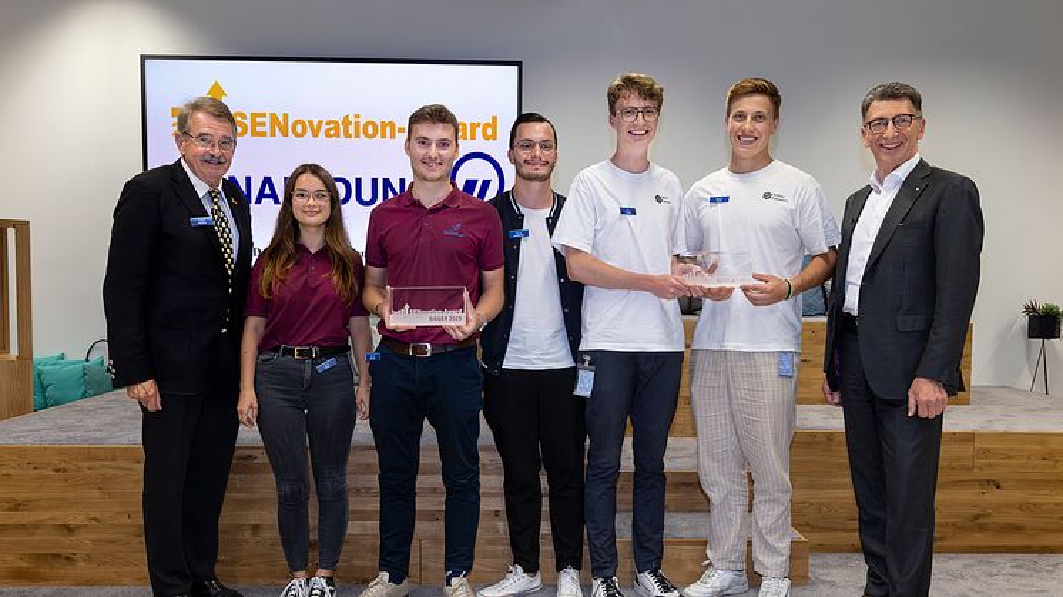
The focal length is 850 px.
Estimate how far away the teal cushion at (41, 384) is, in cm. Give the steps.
Edges: (47, 355), (48, 407)
True size ≈ 35.1 cm
Size in pixels = √((48 - 47)² + (407 - 355)²) = 52 px
Depth = focal length · true size / size in pixels = 850 · 35.1 / 52 = 573.8 cm
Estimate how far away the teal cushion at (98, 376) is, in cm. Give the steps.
Edges: (95, 358), (100, 394)
True size ≈ 25.0 cm
Size in pixels = √((100 - 95)² + (394 - 358)²) = 36 px
Depth = focal length · true size / size in pixels = 850 · 25.0 / 36 = 590.3 cm
